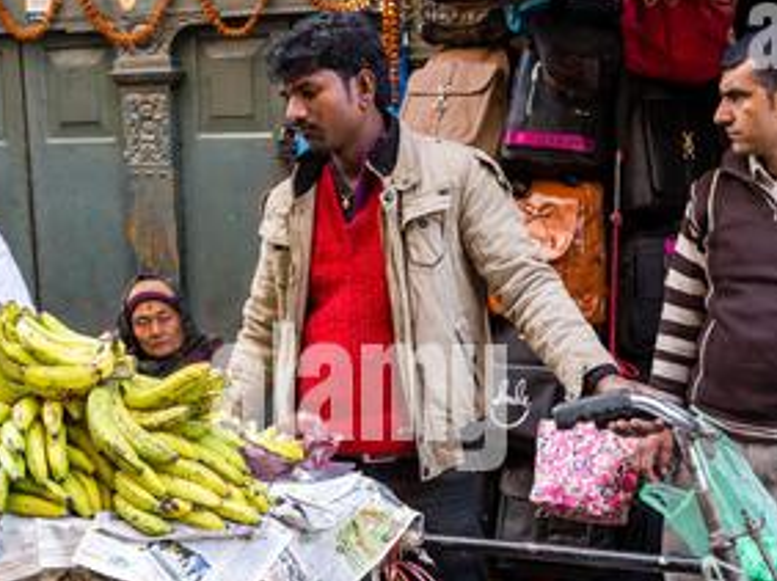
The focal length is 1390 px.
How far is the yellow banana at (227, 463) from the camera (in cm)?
315.2
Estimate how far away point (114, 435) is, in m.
3.06
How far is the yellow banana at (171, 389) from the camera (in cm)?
314.8
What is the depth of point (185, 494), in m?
3.05
